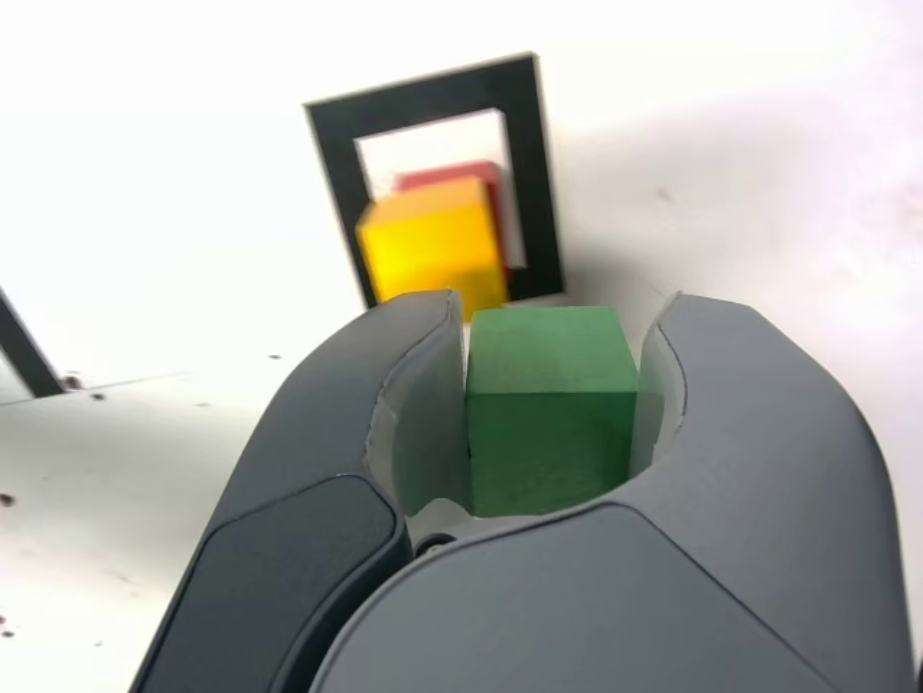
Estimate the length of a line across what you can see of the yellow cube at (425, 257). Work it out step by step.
True size ≈ 4.2 cm
Endpoints: (367, 271), (496, 242)
Size in pixels = √((496 − 367)² + (271 − 242)²) = 132 px
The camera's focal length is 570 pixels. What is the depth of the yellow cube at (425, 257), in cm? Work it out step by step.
Depth = focal length × true size / size in pixels = 570 × 4.2 / 132 = 18.1 cm
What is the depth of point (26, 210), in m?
0.252
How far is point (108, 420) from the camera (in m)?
0.307
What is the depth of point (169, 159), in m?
0.243
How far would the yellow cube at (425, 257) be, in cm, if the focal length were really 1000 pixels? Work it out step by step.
Depth = focal length × true size / size in pixels = 1000 × 4.2 / 132 = 31.8 cm
